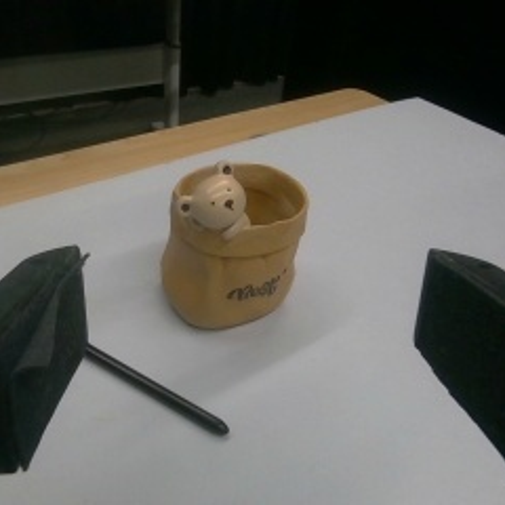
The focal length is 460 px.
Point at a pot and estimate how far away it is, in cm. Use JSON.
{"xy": [236, 253], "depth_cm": 24.2}
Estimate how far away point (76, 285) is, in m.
0.091
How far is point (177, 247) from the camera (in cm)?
26.3
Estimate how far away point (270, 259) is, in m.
0.253
